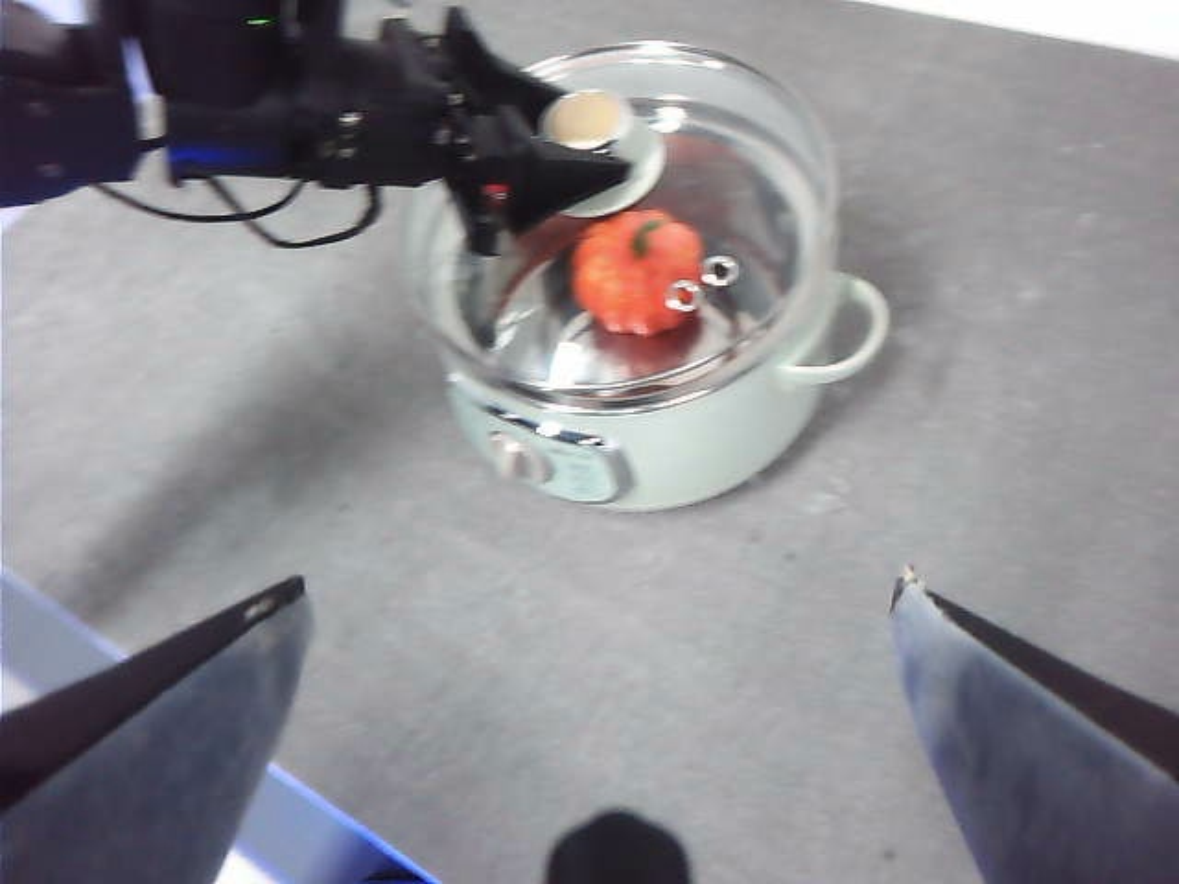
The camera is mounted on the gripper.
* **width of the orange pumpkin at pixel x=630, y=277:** 8 centimeters
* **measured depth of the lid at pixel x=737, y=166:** 52 centimeters
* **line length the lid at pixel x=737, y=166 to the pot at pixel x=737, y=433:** 18 centimeters
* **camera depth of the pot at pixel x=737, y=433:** 46 centimeters
